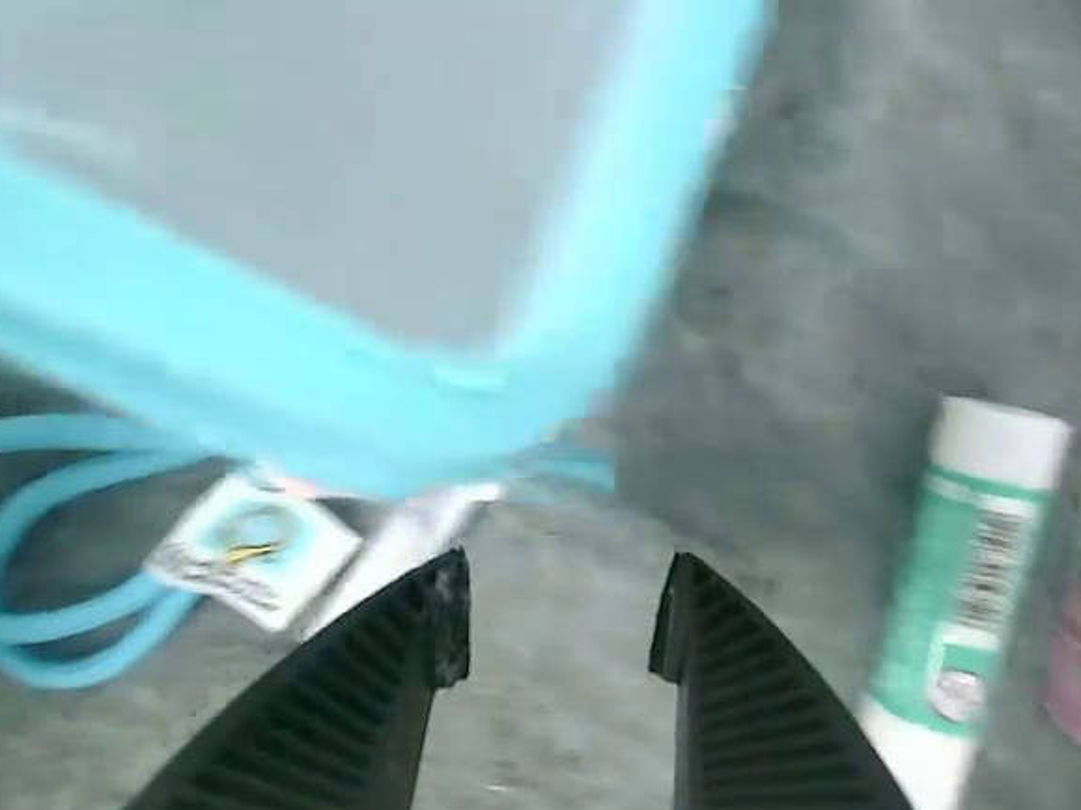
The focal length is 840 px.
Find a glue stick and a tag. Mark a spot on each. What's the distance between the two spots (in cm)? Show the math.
Glue stick: pixel (947, 616), depth: about 15.0 cm
Tag: pixel (249, 544), depth: about 15.8 cm
Gap in the image plane: about 12.8 cm
Depth gap = 15.8 - 15.0 = 0.8 cm
Total distance = sqrt(gap in the image plane^2 + depth gap^2) = sqrt(12.8^2 + 0.8^2) = 12.8 cm
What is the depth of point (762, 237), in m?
0.152
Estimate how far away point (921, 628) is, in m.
0.153
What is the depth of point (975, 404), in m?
0.148
